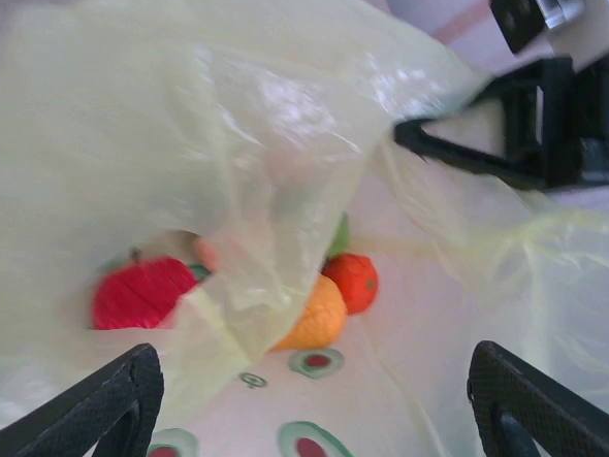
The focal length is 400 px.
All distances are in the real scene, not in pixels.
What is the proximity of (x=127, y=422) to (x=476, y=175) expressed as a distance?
214 millimetres

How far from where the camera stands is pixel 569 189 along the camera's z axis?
0.207m

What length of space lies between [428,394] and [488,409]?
0.402 metres

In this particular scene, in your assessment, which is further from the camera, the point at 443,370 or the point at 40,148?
the point at 443,370

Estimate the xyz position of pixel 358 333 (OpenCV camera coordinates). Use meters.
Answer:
(0.054, 0.105, 0.401)

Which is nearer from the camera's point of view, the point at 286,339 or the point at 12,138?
the point at 12,138

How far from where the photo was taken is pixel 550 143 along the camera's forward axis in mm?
203

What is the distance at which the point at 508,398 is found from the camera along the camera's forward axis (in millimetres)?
77

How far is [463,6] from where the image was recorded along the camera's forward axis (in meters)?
0.601

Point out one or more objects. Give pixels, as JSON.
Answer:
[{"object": "round red fruit", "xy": [138, 293]}]

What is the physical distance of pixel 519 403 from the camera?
0.073 metres

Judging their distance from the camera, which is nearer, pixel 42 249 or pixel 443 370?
pixel 42 249

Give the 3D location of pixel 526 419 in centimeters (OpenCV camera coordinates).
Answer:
(4.0, 3.4, 7.1)

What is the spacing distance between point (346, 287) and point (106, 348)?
0.190 m

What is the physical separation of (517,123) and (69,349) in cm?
29.5

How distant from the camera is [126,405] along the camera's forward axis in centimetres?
8.0

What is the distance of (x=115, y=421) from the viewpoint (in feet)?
0.250

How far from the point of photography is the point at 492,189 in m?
0.234
